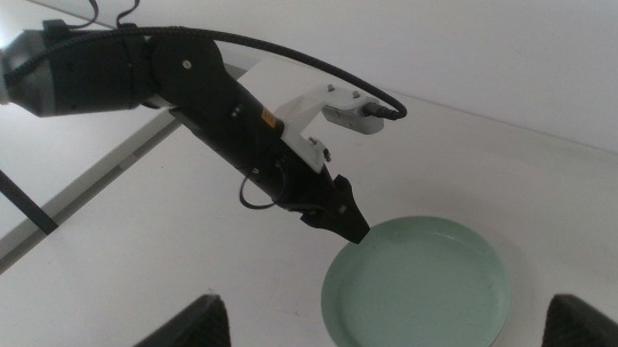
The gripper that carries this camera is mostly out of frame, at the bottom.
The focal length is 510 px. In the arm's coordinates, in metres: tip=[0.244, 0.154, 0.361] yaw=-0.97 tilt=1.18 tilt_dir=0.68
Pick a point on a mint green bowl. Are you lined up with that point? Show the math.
Mint green bowl: at (416, 295)
Where the gripper would land, going straight down: below the picture
Gap right in the picture ≈ -0.010 m
Gap up in the picture ≈ 0.251 m
Picture right, in the arm's axes = (cos(yaw), sin(yaw)) = (cos(-0.97), sin(-0.97)) = (0.565, -0.825)
Picture up, in the arm's axes = (-sin(yaw), cos(yaw)) = (0.825, 0.565)
Move = gap right × picture right + gap up × picture up = -0.010 × (0.565, -0.825) + 0.251 × (0.825, 0.565) = (0.201, 0.150) m
Goal = tip + move = (0.244, 0.154) + (0.201, 0.150) = (0.445, 0.304) m
Length of the move = √(0.201² + 0.150²) = 0.251 m
Lined up (within 0.02 m)? 0.251 ≥ 0.02, so no
